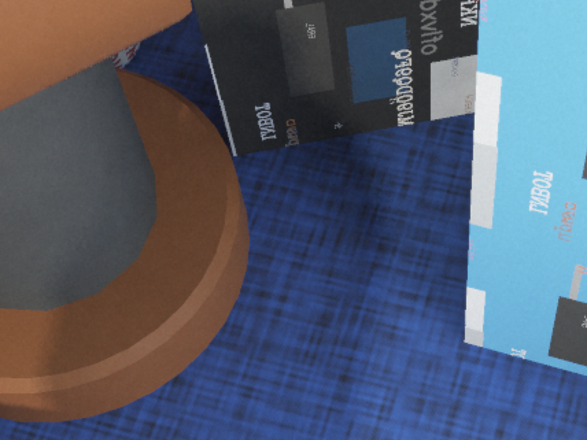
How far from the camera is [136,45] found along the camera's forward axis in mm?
530

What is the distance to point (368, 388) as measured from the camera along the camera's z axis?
0.445 m

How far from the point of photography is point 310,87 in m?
0.472

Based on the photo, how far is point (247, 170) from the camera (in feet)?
1.640

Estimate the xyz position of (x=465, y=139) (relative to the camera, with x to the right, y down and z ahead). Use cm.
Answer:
(7.1, -3.3, 49.7)

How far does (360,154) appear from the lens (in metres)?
0.498

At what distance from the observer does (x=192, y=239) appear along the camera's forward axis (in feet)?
1.458

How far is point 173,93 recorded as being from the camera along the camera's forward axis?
481mm

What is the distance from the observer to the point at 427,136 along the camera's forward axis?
50.0cm

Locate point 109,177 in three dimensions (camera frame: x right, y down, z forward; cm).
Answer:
(-6.0, -1.4, 40.2)

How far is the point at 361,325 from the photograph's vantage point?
458 mm

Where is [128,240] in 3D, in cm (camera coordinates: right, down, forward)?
(-5.8, 0.7, 43.1)
